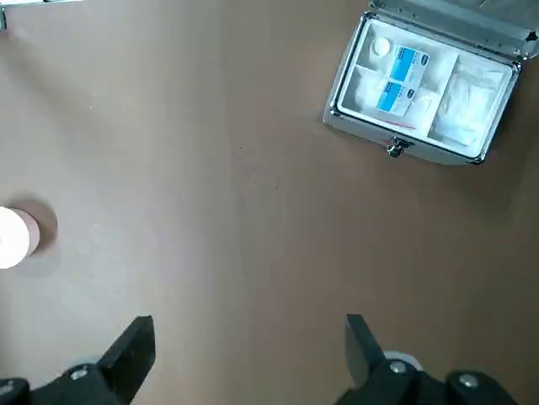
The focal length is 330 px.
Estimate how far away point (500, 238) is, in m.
0.613
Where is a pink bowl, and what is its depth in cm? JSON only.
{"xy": [14, 238], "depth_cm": 63.2}
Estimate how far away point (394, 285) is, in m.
0.631
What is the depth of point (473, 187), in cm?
60.7
